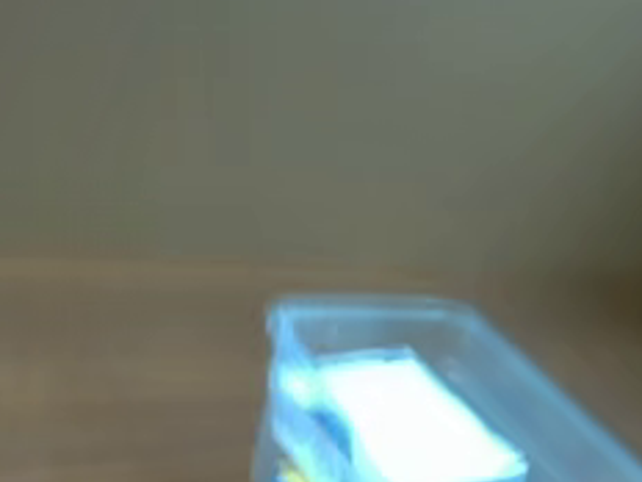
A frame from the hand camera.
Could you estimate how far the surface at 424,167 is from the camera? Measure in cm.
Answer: Its depth is about 76.2 centimetres.
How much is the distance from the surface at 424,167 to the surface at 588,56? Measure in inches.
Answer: My estimate is 6.8 inches.
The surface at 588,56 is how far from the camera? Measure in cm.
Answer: 78.2 centimetres, roughly.
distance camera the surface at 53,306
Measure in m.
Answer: It's 0.587 metres away.
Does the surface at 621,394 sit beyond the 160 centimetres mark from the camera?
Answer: no
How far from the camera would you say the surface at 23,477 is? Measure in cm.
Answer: The surface at 23,477 sits about 42.9 centimetres away.
